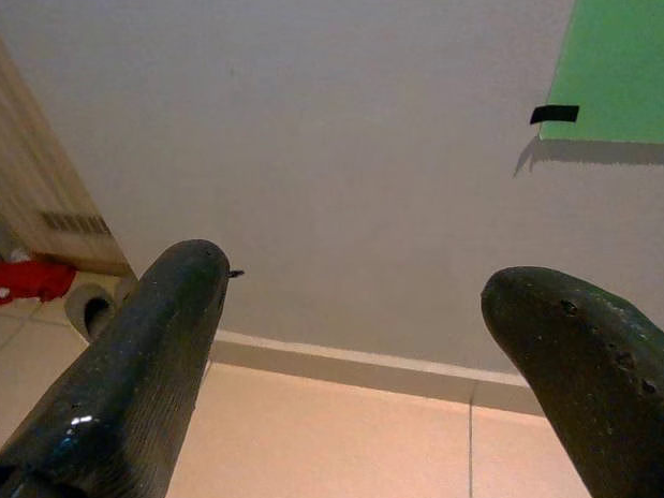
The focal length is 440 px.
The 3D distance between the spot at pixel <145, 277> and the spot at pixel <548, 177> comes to 51.7 cm.
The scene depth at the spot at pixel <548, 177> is 50.2 cm.
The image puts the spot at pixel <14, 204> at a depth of 99.5 cm.
